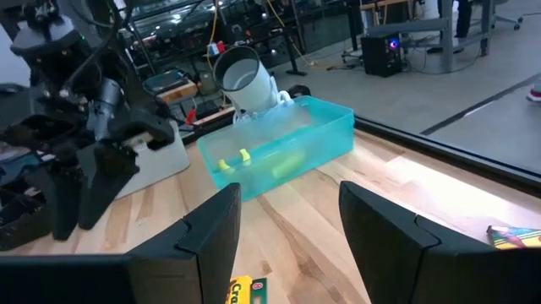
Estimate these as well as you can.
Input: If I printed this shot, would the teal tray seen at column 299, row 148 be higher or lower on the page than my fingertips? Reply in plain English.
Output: In the shot, the teal tray seen at column 299, row 148 appears higher than the fingertips.
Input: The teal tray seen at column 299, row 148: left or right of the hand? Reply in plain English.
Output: From what I can see, right.
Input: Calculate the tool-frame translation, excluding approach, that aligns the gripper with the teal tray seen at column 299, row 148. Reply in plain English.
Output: It's 0.036 m right and 0.091 m down in the gripper's frame.
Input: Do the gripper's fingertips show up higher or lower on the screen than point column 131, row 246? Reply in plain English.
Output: The gripper's fingertips are higher in the image.
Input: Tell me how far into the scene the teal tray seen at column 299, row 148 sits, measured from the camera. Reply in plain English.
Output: Roughly 0.426 m.
